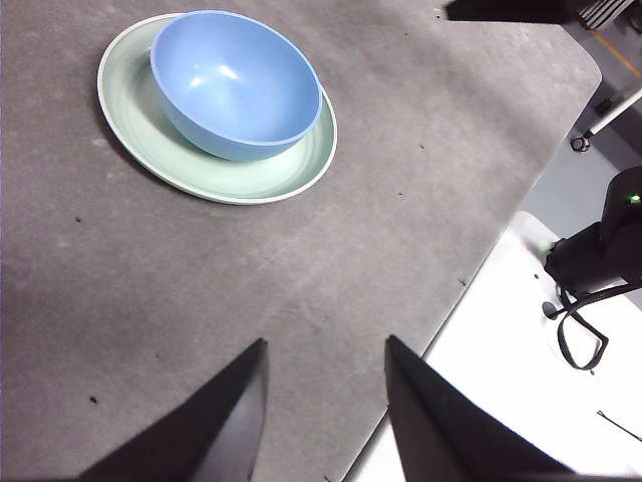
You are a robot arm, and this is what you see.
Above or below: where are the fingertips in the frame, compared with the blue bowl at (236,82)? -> Below
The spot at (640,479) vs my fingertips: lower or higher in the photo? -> Lower
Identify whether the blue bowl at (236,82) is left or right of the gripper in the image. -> Left
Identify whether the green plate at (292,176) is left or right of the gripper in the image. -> Left
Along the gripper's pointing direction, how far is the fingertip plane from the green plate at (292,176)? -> 295 millimetres
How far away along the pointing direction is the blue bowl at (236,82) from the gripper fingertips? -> 343 millimetres
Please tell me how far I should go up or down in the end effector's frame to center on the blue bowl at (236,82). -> Up: 61 millimetres
